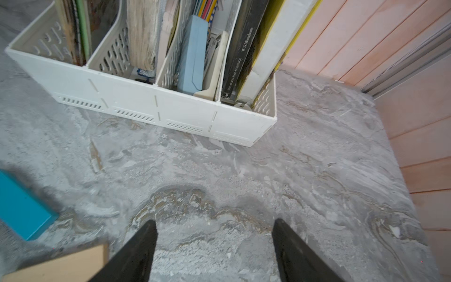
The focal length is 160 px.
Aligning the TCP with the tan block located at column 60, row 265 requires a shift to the left.
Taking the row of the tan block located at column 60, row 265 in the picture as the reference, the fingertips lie above it.
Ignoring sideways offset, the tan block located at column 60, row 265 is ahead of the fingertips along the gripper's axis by 0.03 m.
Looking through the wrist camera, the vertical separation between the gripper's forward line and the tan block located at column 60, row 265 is 0.10 m down.
